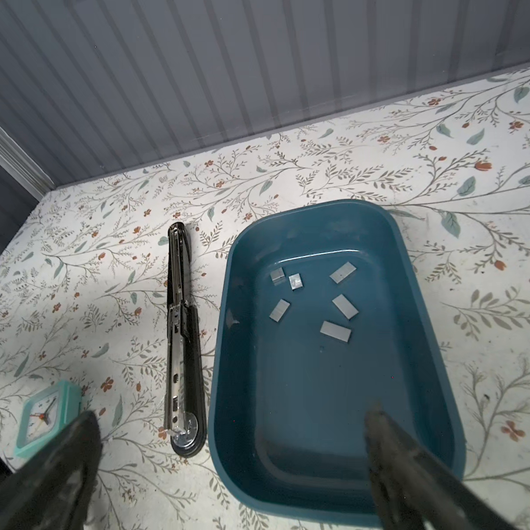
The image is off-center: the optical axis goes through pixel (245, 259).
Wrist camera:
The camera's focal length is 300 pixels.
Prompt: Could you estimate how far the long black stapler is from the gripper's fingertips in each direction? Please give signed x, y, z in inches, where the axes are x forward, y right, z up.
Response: (9.1, -2.2, -1.3)

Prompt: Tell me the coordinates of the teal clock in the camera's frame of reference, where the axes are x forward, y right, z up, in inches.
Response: (13.2, -8.3, -6.7)

